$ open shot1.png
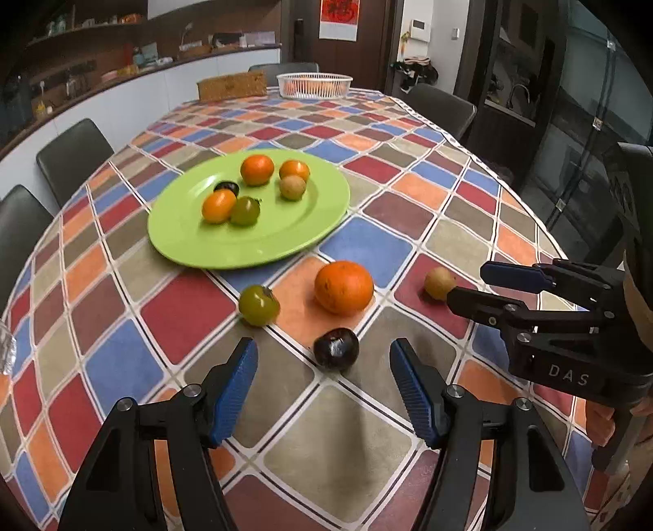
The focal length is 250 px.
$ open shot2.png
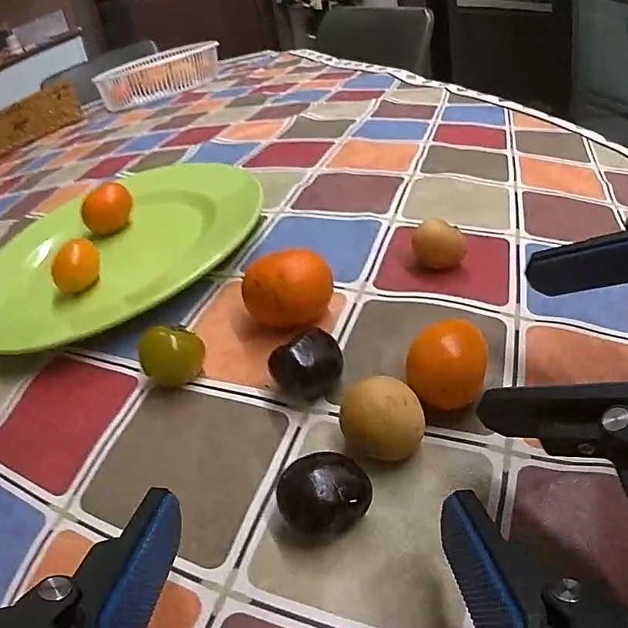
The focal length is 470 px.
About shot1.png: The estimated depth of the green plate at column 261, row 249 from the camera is 19.6 cm.
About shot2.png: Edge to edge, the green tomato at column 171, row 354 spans 2.9 cm.
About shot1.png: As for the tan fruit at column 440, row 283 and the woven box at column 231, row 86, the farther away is the woven box.
